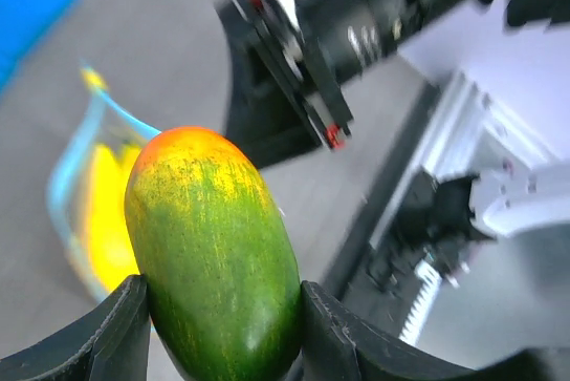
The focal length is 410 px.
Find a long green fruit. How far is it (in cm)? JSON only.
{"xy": [212, 248], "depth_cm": 12.2}
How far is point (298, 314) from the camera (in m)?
0.130
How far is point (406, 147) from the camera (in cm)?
64.5
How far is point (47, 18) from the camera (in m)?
0.483
